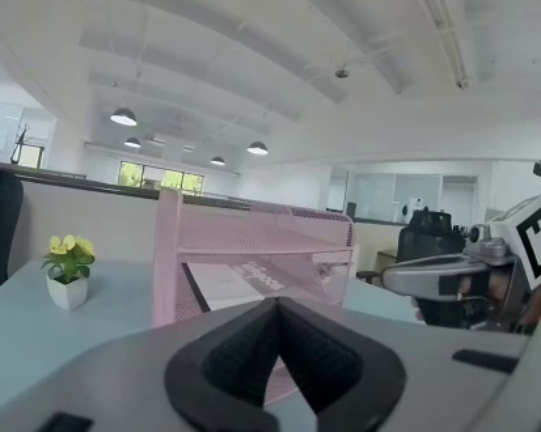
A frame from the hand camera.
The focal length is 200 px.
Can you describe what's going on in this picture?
A gripper with black fingers faces a pink mesh desk organizer standing on a pale blue-green desk, with a small yellow-flowered plant in a white pot to its left. On the right is another grey mechanical device with a black-and-white marker. Behind the desk is a bright, white-walled office with hanging lamps, windows and a dark office chair.
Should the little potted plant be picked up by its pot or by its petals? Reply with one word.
Pot
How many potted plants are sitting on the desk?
Just one
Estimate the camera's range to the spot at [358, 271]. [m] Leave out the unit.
1.50
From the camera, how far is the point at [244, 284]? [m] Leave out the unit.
0.29
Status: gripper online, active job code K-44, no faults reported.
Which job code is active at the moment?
K-44
